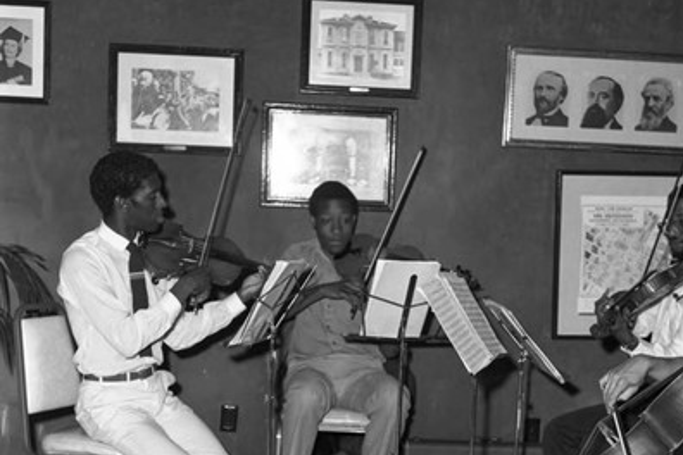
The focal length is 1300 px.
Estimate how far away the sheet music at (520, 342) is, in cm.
452.3
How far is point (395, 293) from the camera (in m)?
4.922
